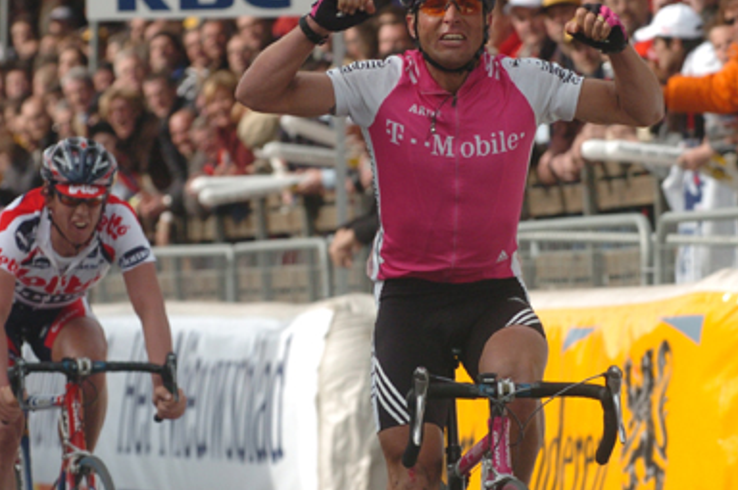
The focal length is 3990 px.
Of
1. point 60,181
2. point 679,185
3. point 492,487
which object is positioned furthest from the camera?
point 679,185

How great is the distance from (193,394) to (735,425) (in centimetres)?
719

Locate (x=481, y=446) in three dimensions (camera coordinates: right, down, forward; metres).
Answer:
(0.31, 0.55, 10.97)

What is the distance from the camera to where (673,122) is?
19853mm

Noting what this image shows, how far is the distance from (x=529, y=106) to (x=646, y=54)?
9.31 meters

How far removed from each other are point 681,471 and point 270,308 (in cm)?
607

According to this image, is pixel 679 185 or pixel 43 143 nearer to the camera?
pixel 679 185

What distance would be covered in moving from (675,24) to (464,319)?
356 inches

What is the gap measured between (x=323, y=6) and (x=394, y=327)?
1.11m

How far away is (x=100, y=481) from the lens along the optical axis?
14.4 meters

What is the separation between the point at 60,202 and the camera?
14.9 meters

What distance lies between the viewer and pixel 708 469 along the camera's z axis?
1537cm

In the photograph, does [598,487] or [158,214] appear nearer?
[598,487]

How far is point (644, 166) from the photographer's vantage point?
2022cm

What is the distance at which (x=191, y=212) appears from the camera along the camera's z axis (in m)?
28.2

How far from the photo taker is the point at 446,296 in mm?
11626

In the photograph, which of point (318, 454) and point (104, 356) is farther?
point (318, 454)

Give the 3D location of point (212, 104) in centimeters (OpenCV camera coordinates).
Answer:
(-109, -98, 2788)

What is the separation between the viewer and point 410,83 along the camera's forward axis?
1159 cm

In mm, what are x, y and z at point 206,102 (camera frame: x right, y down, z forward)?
(-1140, -999, 28050)

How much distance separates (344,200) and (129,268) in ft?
19.4

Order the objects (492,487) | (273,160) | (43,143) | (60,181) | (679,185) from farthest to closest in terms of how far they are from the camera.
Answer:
(43,143) → (273,160) → (679,185) → (60,181) → (492,487)

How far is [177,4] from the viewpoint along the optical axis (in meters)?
22.1
